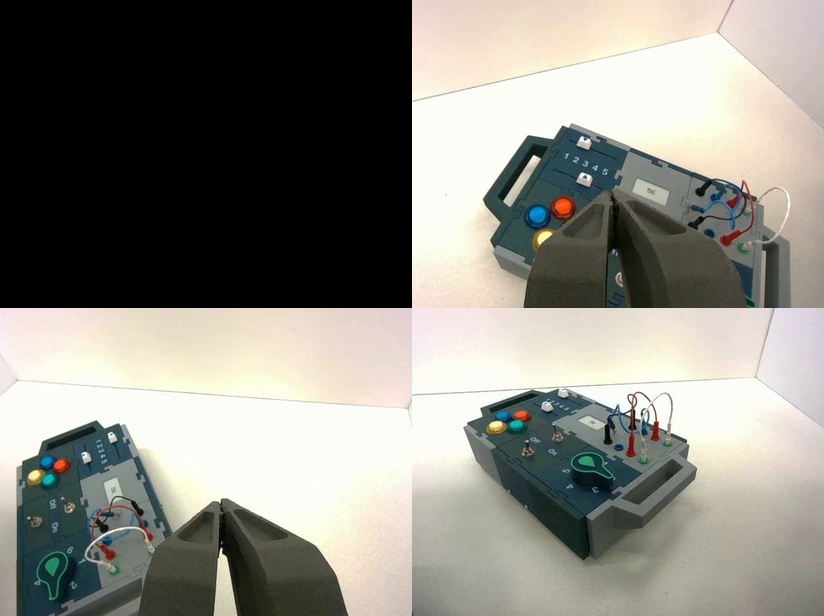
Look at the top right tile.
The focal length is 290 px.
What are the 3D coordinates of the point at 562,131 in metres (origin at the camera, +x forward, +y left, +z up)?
(0.436, 0.084, 0.033)

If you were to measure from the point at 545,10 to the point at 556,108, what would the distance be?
18.0 centimetres

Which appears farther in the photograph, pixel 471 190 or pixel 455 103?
pixel 455 103

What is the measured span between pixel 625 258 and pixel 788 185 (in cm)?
56.5

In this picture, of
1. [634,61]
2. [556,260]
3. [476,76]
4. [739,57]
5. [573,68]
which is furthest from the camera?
[739,57]

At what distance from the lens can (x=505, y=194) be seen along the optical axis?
0.375 m

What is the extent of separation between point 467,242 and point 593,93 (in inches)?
14.79

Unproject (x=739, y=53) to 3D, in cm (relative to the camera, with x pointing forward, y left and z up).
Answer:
(81.6, -32.6, 27.5)

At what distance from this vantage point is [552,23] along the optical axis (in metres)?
0.551

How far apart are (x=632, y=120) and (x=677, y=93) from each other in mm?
145

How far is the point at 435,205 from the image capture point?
419 mm

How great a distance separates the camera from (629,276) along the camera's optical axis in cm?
11.2

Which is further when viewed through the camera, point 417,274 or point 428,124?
point 428,124

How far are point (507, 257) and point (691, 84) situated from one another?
1.834 ft

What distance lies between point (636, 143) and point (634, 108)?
9.2 centimetres

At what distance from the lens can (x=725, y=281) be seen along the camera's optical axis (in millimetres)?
73

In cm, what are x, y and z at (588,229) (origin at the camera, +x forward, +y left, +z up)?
(9.4, 1.0, -2.5)

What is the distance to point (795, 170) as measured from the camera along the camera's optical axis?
608 mm

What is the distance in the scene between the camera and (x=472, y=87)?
0.563m

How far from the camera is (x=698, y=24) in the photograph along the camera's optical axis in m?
0.784

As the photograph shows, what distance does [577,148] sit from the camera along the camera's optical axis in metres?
0.424

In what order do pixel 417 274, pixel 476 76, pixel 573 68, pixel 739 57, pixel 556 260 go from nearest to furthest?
1. pixel 556 260
2. pixel 417 274
3. pixel 476 76
4. pixel 573 68
5. pixel 739 57

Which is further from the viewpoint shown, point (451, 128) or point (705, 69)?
point (705, 69)
